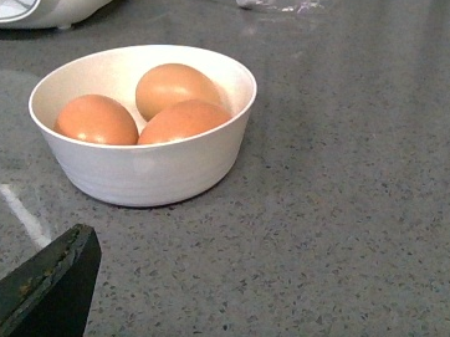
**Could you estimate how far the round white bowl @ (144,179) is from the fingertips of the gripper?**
14.3 cm.

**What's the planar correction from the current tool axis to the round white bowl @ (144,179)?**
5.8 cm to the left, then 6.7 cm down.

